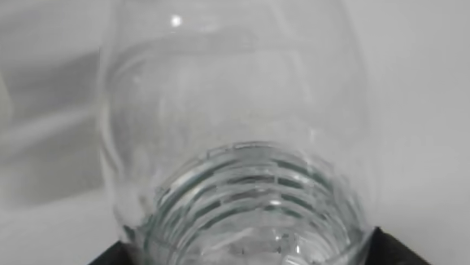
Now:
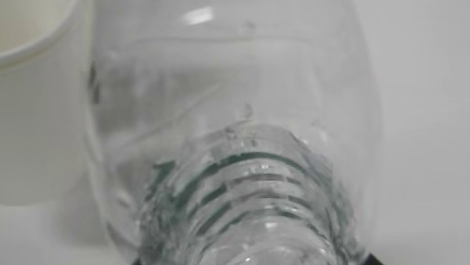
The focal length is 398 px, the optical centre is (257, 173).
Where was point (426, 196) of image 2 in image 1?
[364, 123]
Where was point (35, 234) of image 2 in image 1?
out of view
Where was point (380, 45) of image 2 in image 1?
[291, 7]
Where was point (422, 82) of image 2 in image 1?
[339, 28]
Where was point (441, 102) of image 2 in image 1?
[362, 39]
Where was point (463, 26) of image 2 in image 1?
out of view
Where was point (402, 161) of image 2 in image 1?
[333, 99]
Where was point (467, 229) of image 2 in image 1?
[413, 142]
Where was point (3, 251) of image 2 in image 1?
out of view
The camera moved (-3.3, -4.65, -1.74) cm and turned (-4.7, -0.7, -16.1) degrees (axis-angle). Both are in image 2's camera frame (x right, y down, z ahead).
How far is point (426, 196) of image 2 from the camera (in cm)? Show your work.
In image 1: (364, 123)
Lens distortion: small
Without the rotation = (364, 123) rotated by (4.7, 0.7, 16.1) degrees = (385, 123)
Disparity in y = 123 - 196 = -73 px
Pixels from centre = 123 - 173 = -50 px
Depth = (focal length × move down - pixels from centre × move ahead) / disparity = (398 × (-4.65) - (-50) × (-1.74)) / (-73) = (-1850.7 - 87) / (-73) = -1937.7 / (-73) = 26.5 cm
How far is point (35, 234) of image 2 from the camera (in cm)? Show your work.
In image 1: out of view, so can't triangulate
Depth by eye ≈ 21.9 cm
